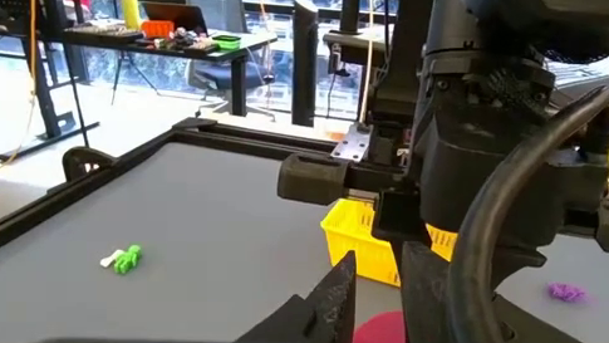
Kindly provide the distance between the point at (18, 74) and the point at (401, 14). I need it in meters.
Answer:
4.184 m
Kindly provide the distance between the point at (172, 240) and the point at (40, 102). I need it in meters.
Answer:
2.811 m
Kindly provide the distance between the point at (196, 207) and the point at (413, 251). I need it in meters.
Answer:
0.472 m
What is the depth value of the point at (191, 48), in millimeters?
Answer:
2030 mm
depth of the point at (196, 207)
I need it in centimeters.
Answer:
53.3 cm
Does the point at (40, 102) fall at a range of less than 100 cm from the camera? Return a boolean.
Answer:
false
